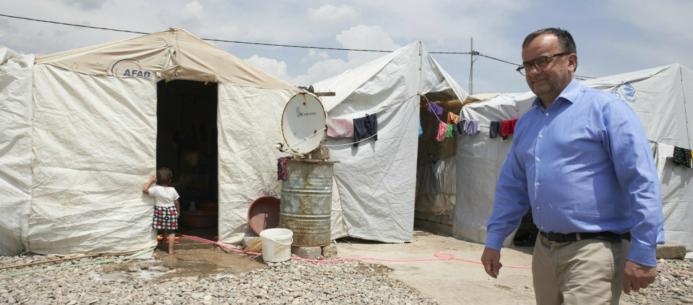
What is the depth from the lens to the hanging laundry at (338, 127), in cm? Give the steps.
Edge pixels: (327, 129), (353, 129)
Physical size across the line of sight ≈ 37.2 cm
Apparent size = 353 - 327 = 26 px
Focal length ≈ 470 px
Depth = focal length · physical size / apparent size = 470 · 37.2 / 26 = 672.5 cm
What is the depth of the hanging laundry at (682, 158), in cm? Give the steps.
Edge pixels: (679, 147), (679, 165)
Physical size across the line of sight ≈ 24.9 cm
Apparent size = 165 - 147 = 18 px
Depth = focal length · physical size / apparent size = 470 · 24.9 / 18 = 650.2 cm
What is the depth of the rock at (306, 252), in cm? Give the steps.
Edge pixels: (291, 251), (321, 252)
Physical size across the line of sight ≈ 36.1 cm
Apparent size = √((321 - 291)² + (252 - 251)²) = 30 px
Depth = focal length · physical size / apparent size = 470 · 36.1 / 30 = 565.6 cm
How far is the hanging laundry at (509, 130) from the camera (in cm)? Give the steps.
Edge pixels: (512, 119), (504, 140)
Physical size across the line of sight ≈ 31.8 cm
Apparent size = √((512 - 504)² + (140 - 119)²) = 22 px
Depth = focal length · physical size / apparent size = 470 · 31.8 / 22 = 679.4 cm
